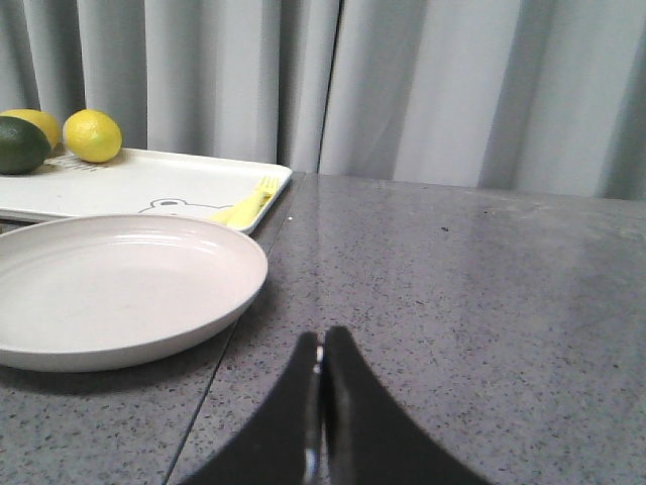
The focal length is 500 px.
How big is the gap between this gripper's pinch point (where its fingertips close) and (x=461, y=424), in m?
0.161

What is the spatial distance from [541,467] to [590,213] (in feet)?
1.575

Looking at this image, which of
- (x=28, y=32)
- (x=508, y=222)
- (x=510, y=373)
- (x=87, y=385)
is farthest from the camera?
(x=28, y=32)

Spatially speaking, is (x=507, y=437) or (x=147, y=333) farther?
(x=147, y=333)

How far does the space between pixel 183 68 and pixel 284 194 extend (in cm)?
25.5

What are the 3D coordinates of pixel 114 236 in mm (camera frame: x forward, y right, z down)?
(411, -169, 5)

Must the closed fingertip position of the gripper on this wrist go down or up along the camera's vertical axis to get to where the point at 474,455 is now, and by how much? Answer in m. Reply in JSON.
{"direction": "down", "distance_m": 0.071}

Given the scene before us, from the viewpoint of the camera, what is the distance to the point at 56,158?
26.10 inches

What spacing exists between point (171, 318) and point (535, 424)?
0.216 meters

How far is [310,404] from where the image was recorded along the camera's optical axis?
0.081 meters

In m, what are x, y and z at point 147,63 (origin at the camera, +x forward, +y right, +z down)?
(0.682, -0.234, -0.228)

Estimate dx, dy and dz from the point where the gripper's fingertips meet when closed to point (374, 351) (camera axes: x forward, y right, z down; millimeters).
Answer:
(185, 30, 41)

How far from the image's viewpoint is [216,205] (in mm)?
533

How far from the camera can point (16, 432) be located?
0.731ft

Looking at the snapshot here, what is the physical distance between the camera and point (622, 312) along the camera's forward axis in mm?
375

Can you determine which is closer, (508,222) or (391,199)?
(508,222)

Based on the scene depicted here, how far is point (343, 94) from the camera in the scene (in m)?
0.678

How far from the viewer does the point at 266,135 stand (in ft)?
2.334

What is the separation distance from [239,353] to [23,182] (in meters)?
0.406

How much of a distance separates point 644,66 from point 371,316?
1.839ft

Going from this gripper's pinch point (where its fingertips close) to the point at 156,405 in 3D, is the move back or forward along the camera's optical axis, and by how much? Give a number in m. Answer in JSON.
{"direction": "forward", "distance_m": 0.128}

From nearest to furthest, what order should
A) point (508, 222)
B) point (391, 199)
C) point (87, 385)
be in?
point (87, 385)
point (508, 222)
point (391, 199)

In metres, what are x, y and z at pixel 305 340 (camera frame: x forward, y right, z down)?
(0.107, -0.003, 0.023)

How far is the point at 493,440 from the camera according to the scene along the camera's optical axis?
240 millimetres

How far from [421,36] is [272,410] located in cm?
67.2

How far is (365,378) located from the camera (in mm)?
89

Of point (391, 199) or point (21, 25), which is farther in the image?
point (21, 25)
